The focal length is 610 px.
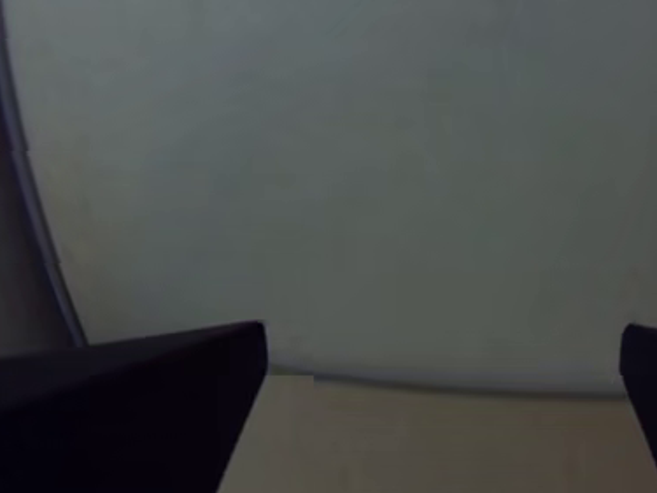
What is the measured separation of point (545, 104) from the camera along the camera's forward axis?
44.5cm

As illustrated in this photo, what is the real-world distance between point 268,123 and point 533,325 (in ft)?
1.017

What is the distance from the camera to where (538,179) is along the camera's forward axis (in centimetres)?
47.9

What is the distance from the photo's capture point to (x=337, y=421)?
0.574m

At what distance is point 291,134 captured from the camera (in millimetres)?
508

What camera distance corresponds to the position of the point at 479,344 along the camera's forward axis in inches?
23.00

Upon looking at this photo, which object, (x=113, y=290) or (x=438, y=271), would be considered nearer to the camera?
(x=438, y=271)

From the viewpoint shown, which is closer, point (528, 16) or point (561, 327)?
point (528, 16)

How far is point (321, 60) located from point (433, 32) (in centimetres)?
9.2

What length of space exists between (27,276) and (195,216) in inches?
9.43

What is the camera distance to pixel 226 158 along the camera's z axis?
53.5cm

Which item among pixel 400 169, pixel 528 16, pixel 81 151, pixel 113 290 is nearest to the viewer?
pixel 528 16

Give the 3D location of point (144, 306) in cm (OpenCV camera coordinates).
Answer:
(-20.9, 6.9, 66.1)

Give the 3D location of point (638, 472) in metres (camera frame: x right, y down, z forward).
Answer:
(0.282, 0.225, 0.494)

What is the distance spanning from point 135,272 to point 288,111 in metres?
0.265

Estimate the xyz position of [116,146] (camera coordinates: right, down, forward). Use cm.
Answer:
(-20.7, -9.1, 55.6)

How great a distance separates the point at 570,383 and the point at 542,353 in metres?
0.054

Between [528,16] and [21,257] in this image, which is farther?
[21,257]

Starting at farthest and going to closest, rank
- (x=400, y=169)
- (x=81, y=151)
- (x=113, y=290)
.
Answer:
(x=113, y=290), (x=81, y=151), (x=400, y=169)

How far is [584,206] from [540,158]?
6.0 cm

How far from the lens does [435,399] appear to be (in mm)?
593

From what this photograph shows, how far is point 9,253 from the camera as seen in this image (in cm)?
60.6

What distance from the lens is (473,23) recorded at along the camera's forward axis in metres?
0.425
